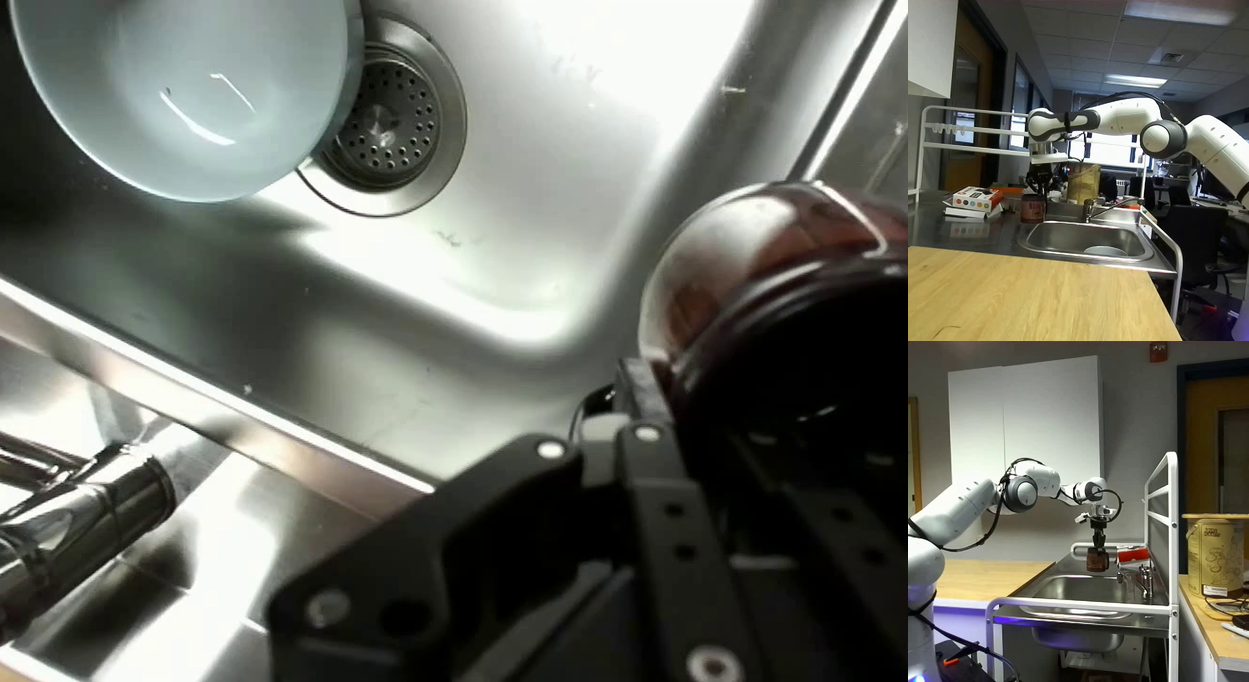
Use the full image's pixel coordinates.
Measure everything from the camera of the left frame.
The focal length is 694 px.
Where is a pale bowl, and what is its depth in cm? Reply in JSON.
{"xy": [190, 103], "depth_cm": 42.9}
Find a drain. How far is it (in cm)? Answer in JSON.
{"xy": [387, 124], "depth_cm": 42.2}
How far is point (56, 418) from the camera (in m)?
0.363
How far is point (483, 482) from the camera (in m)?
0.110
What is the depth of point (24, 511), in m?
0.292
